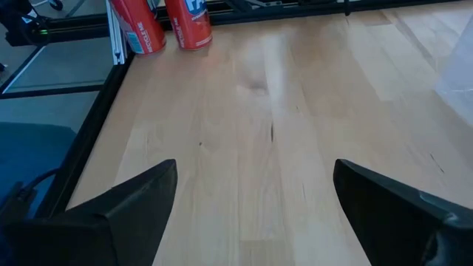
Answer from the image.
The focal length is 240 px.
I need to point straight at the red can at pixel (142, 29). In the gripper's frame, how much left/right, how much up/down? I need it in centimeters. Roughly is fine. 16 centimeters left, 8 centimeters up
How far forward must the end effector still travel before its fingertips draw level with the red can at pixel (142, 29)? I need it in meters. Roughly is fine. 0.33 meters
